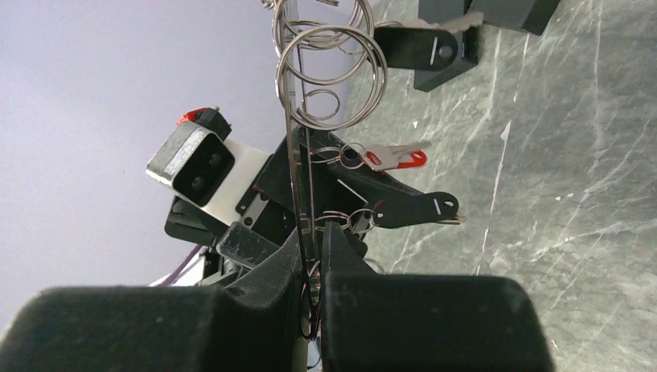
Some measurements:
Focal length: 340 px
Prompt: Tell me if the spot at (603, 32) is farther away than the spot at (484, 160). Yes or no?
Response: no

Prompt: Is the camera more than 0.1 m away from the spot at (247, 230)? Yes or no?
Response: yes

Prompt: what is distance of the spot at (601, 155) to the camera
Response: It's about 0.261 m away.

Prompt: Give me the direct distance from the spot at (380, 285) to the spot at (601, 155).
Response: That's roughly 0.308 m.

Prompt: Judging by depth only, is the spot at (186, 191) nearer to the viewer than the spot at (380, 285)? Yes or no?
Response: no

